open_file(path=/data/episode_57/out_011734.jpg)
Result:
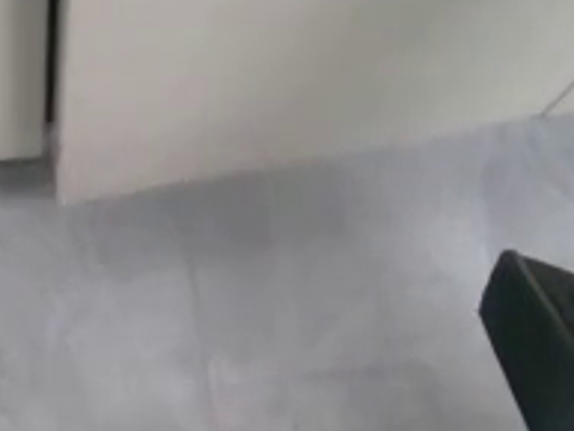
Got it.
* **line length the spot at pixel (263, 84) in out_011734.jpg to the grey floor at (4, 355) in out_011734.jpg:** 30 centimeters
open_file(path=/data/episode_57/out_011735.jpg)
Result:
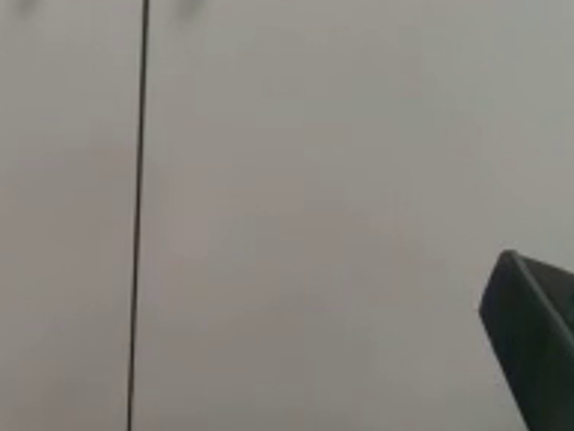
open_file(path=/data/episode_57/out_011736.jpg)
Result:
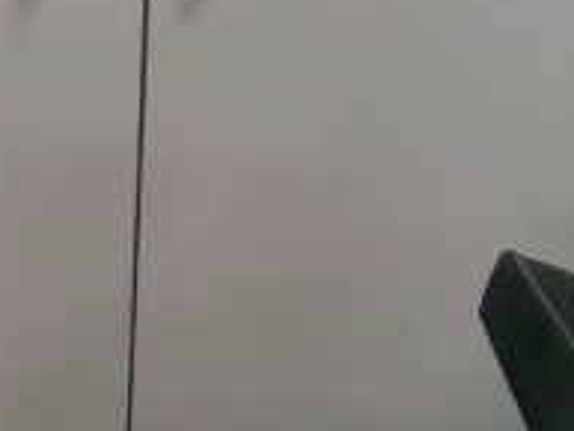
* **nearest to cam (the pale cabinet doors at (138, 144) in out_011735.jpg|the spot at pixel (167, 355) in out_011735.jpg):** The pale cabinet doors at (138, 144) in out_011735.jpg
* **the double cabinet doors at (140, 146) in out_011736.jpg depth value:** 52 centimeters
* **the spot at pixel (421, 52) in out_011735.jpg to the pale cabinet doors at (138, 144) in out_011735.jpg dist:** 15 centimeters
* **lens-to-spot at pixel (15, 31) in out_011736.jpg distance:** 47 centimeters
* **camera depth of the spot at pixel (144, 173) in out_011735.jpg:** 53 centimeters
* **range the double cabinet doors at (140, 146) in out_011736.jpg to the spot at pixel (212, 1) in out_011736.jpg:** 9 centimeters
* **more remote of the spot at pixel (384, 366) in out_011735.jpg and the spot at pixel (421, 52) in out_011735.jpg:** The spot at pixel (384, 366) in out_011735.jpg
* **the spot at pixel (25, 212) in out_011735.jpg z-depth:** 54 centimeters
